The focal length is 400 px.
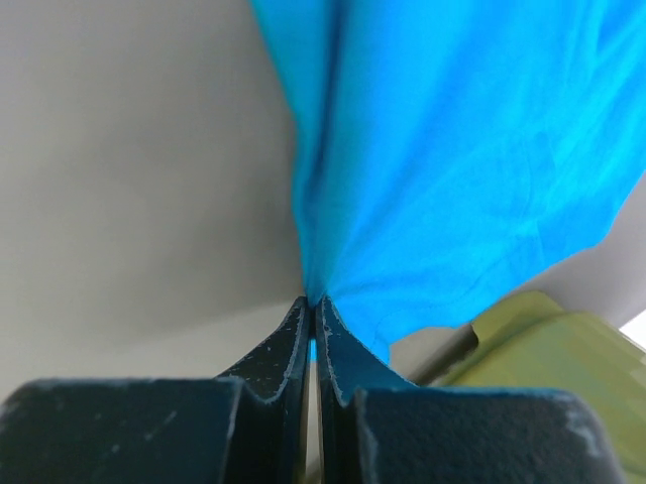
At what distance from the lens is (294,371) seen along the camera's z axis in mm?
78

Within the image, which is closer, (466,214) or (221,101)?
(221,101)

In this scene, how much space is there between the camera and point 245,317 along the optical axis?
14.9 cm

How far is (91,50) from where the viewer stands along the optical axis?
0.079 meters

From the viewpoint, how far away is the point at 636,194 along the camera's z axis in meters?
0.241

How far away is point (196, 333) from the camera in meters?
0.143

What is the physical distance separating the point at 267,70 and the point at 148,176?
0.040 meters

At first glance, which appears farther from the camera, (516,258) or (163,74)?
(516,258)

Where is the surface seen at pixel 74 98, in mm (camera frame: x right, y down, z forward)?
(-52, -31, 82)

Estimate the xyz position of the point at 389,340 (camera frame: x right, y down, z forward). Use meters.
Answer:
(0.034, 0.049, 0.203)

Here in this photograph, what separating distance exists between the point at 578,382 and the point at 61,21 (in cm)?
24.6

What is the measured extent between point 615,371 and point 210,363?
199mm

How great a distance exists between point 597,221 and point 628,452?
0.123 m

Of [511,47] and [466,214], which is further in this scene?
[466,214]

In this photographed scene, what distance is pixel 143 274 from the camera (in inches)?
4.62

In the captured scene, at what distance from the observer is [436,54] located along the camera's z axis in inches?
4.65

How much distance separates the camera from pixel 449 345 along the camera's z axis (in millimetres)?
253

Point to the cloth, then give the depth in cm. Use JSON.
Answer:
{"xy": [454, 151], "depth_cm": 14.7}
